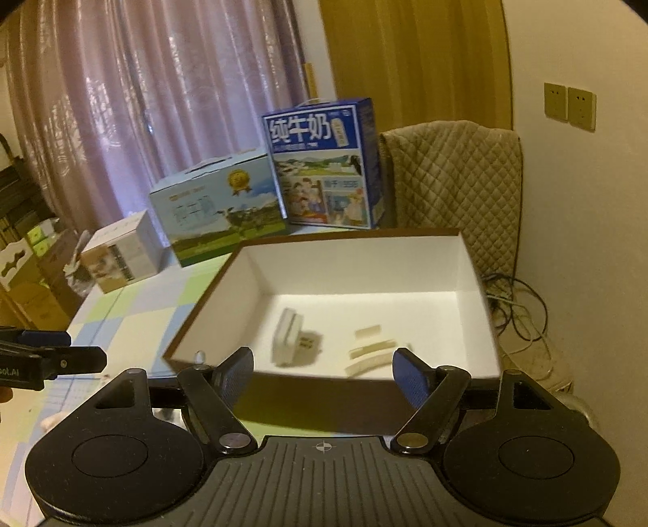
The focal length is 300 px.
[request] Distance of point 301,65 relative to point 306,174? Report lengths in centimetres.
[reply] 95 cm
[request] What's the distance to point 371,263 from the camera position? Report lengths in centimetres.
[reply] 46 cm
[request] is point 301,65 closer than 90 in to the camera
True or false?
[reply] True
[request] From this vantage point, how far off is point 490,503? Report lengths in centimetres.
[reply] 4 cm
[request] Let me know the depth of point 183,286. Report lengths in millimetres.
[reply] 618 mm
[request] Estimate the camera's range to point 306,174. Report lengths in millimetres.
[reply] 636 mm
